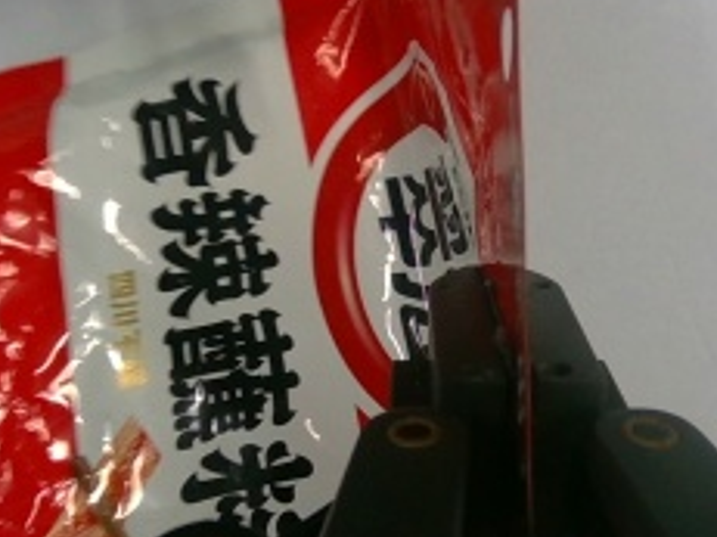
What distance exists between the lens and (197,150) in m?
0.16

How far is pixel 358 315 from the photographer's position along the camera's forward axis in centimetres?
15.0

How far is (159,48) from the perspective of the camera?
0.18m

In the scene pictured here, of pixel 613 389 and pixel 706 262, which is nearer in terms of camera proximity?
pixel 613 389

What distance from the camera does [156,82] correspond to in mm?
169

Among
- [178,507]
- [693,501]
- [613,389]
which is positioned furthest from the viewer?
[178,507]

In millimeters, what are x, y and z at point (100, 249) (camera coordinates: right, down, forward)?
(-56, -4, 156)

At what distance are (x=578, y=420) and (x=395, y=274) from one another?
80 millimetres

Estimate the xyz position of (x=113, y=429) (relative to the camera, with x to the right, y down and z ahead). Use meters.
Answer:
(-0.050, 0.033, 0.144)

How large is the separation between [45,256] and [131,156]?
0.03 m

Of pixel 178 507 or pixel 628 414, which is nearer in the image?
pixel 628 414

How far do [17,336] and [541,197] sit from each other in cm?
12.0

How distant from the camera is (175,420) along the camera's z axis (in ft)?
0.48

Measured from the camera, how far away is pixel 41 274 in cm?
15.5

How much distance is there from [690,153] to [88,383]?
0.473 ft

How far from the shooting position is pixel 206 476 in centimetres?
14.1

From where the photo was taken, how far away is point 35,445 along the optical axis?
5.70 inches

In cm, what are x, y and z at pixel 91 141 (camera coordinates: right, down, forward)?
(-6.1, -2.9, 16.4)

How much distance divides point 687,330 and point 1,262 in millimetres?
153

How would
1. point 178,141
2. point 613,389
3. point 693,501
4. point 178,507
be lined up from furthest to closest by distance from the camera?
1. point 178,141
2. point 178,507
3. point 613,389
4. point 693,501

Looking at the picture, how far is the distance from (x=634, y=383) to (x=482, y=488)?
78mm

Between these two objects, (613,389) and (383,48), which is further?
(383,48)

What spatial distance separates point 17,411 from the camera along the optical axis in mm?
148
